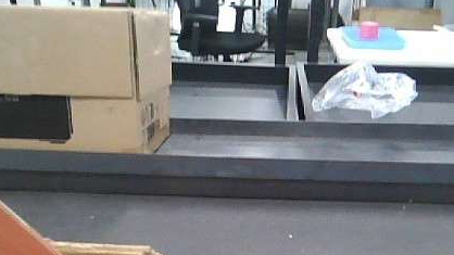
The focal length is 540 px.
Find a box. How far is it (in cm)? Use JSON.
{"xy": [36, 78], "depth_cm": 85.0}
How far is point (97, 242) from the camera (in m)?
0.79
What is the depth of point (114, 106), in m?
0.88
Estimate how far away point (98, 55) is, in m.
0.84
